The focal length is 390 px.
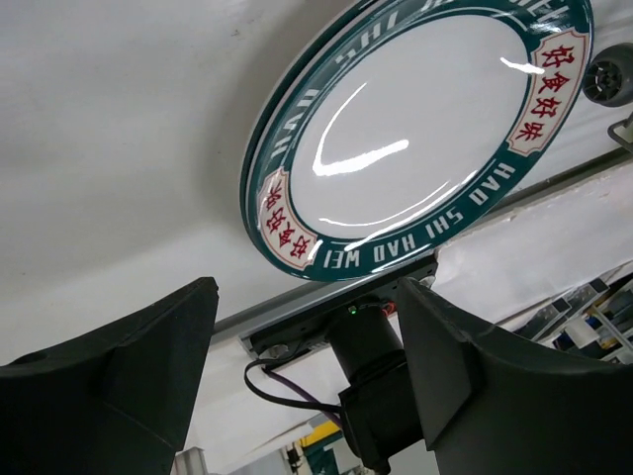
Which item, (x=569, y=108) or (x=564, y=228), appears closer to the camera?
(x=569, y=108)

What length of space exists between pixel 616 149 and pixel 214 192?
40.6 centimetres

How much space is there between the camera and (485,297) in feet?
1.933

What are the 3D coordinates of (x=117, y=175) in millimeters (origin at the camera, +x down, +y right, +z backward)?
(-30, -89, -170)

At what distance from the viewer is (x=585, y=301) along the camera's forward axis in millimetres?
891

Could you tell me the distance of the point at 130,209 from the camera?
0.611 feet

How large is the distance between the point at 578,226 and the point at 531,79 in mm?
380

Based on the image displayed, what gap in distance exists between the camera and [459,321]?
96mm

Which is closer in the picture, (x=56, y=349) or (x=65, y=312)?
(x=56, y=349)

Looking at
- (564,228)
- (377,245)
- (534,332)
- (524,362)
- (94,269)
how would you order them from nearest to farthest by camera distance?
1. (524,362)
2. (94,269)
3. (377,245)
4. (564,228)
5. (534,332)

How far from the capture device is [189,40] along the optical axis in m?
0.139

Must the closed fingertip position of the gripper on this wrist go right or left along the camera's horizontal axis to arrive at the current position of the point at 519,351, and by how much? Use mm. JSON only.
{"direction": "right", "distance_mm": 45}

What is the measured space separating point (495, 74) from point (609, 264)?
0.806m

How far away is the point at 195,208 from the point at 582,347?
1140mm

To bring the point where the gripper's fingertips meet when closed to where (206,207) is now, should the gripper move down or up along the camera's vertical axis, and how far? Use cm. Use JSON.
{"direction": "up", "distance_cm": 3.5}

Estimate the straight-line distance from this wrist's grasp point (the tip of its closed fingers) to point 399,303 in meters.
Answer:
0.037

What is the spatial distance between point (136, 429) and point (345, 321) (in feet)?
0.940

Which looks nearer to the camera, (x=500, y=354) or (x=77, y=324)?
(x=500, y=354)

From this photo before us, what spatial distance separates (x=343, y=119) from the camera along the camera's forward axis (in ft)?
0.653

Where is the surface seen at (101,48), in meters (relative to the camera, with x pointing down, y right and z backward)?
(-0.066, -0.074, -0.130)

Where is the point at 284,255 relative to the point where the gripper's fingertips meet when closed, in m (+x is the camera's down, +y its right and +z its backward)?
(-0.009, -0.015, -0.080)

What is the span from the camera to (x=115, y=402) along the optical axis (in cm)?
7.8

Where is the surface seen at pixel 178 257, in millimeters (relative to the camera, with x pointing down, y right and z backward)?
(9, -83, -228)

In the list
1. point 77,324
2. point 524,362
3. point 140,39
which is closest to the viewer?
point 524,362

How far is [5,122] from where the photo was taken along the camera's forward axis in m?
0.135

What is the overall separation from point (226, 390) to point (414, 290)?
0.360 metres

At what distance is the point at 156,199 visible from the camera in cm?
18.8
